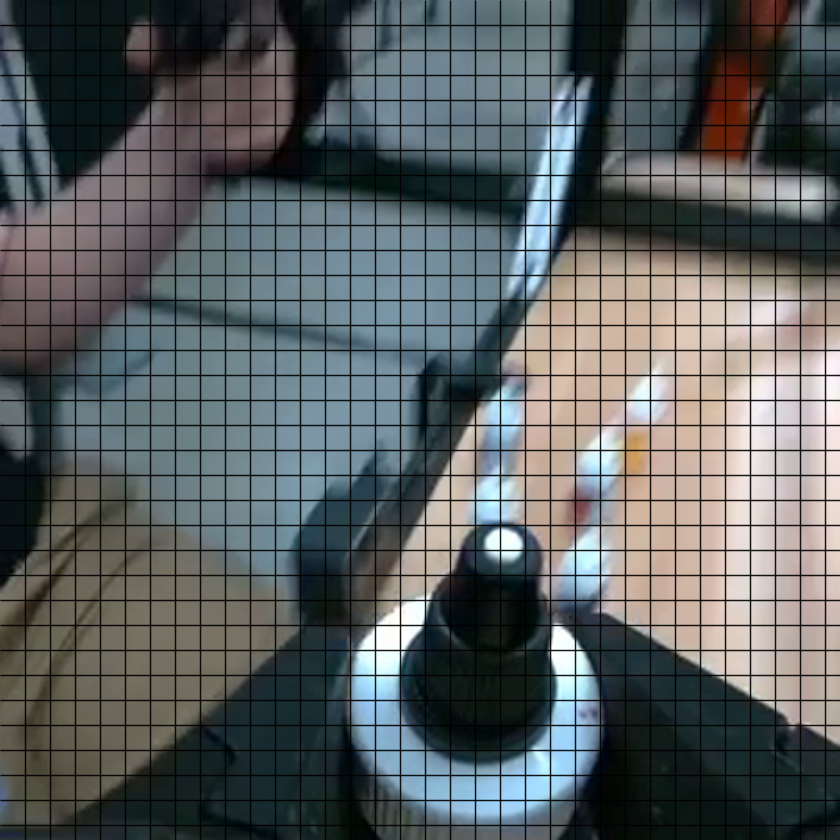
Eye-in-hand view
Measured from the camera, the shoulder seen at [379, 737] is 9 centimeters away.
